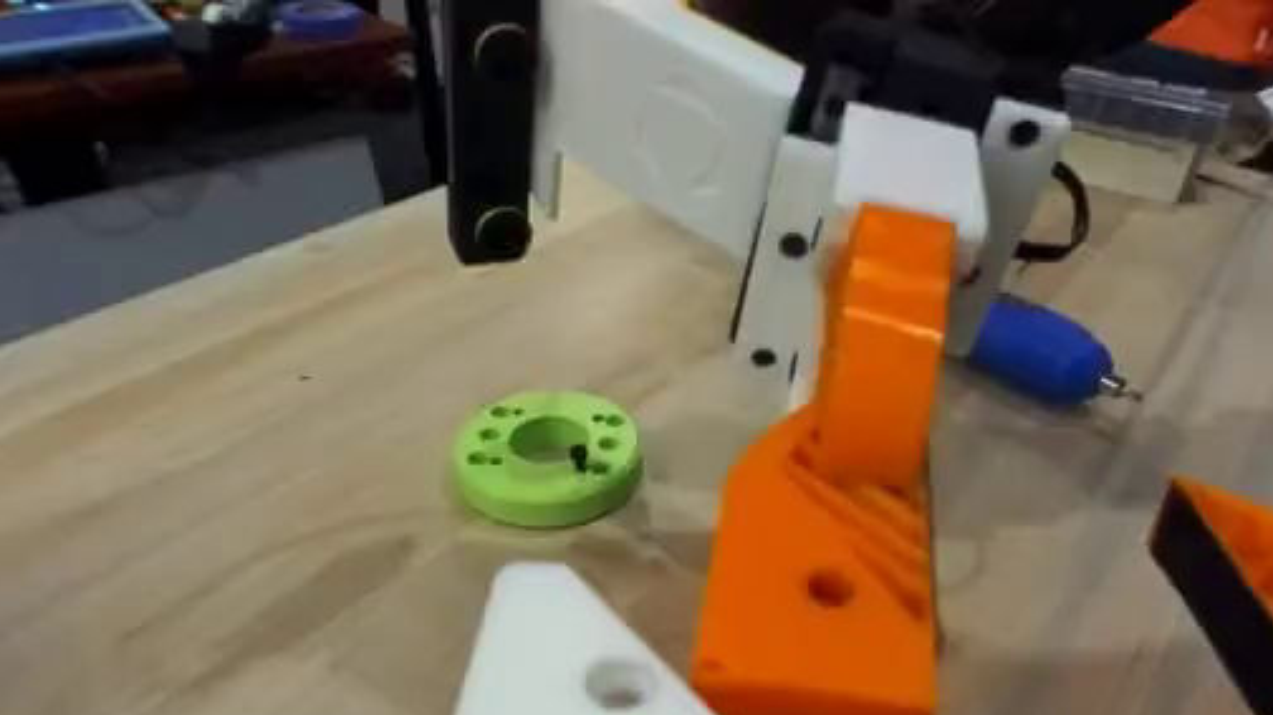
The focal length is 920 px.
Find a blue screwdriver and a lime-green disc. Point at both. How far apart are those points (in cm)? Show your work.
Blue screwdriver: pixel (1036, 349), depth ≈ 50.9 cm
Lime-green disc: pixel (549, 445), depth ≈ 46.5 cm
Difference in the image plane ≈ 26.6 cm
Depth difference = 50.9 − 46.5 = 4.4 cm
Total distance = √(difference in the image plane² + depth difference²) = √(26.6² + 4.4²) = 27.0 cm
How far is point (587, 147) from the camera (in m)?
0.295
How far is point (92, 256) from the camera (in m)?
1.338
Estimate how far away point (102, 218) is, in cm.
133.3
